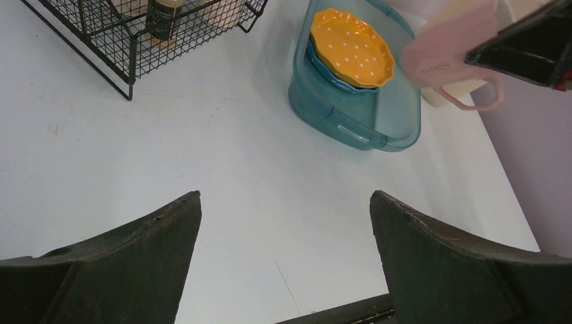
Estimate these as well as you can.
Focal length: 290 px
Find the distance between pixel x=436, y=308 and the camera. A rough figure will do. 3 in
How far apart are pixel x=279, y=228 and pixel x=436, y=308 in real space, point to point? A rough figure will do. 13 in
Compare the depth of pixel x=279, y=228 and pixel x=355, y=195. Which is farther? Pixel x=355, y=195
Please report the distance between the lens and pixel x=166, y=104. A rough figure will do. 15 in
